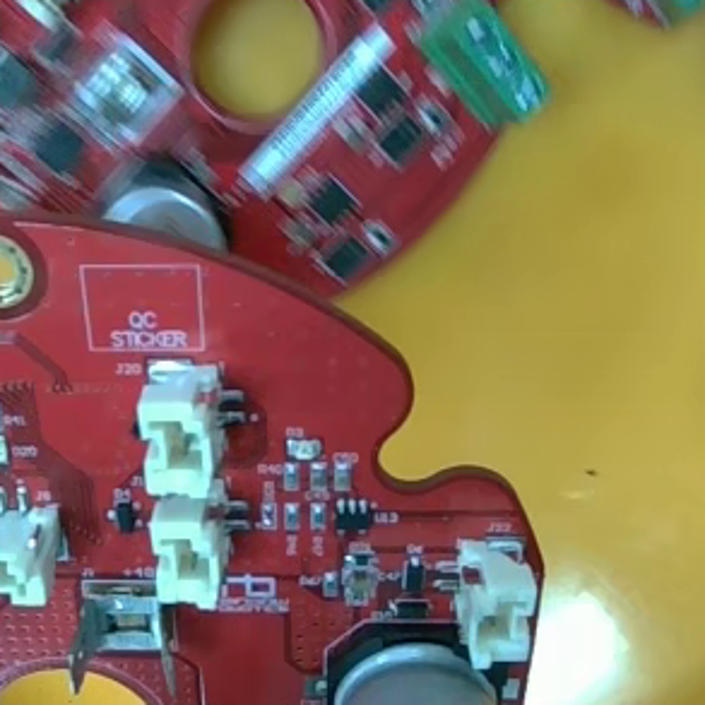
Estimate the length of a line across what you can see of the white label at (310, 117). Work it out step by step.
Real size ≈ 2.8 cm
Edge pixels: (250, 186), (386, 33)
Apparent size = √((386 − 250)² + (186 − 33)²) = 205 px
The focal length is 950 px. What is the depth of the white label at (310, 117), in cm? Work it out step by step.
Distance = focal length × real size / apparent size = 950 × 2.8 / 205 = 13.0 cm
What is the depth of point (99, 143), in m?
0.133
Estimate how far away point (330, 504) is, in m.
0.093
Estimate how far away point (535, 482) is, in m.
0.164
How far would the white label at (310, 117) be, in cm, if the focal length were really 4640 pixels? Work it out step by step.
Distance = focal length × real size / apparent size = 4640 × 2.8 / 205 = 63.4 cm
